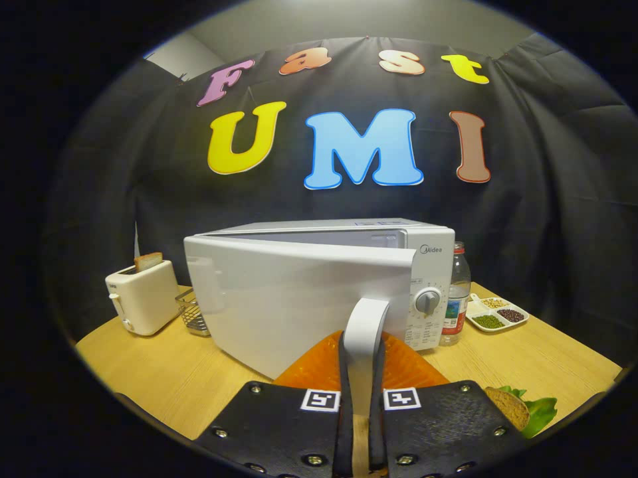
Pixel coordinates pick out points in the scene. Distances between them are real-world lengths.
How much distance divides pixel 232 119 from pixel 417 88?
67.6cm

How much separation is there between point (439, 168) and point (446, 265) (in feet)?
1.47

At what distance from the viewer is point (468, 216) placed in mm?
560

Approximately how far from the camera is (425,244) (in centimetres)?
26.1

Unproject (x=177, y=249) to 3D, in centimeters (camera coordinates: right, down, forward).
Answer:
(-58.7, 3.9, 75.3)

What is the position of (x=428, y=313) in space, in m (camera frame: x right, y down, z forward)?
(0.156, 0.127, 0.272)

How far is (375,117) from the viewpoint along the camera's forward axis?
0.57 m

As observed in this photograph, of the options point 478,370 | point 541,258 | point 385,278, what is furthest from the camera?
point 541,258

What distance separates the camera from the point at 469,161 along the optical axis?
53.0 centimetres

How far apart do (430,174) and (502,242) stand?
1.215 ft

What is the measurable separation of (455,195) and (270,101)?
746 millimetres

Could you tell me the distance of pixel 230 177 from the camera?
67.3 cm

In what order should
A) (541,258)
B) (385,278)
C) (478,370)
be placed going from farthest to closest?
(541,258), (478,370), (385,278)

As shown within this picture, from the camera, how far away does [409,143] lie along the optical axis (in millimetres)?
554

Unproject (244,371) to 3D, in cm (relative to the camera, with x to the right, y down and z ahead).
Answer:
(-14.1, 24.8, 28.7)

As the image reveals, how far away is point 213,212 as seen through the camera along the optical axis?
703 mm

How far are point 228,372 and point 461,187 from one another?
0.79m

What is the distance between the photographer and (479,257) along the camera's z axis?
1.878 ft

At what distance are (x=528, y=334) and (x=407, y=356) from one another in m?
0.40

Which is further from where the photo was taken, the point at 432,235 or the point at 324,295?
the point at 432,235

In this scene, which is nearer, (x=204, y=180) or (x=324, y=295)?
(x=324, y=295)

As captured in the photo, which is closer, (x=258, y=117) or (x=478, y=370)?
(x=478, y=370)

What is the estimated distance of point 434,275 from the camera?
26.6cm
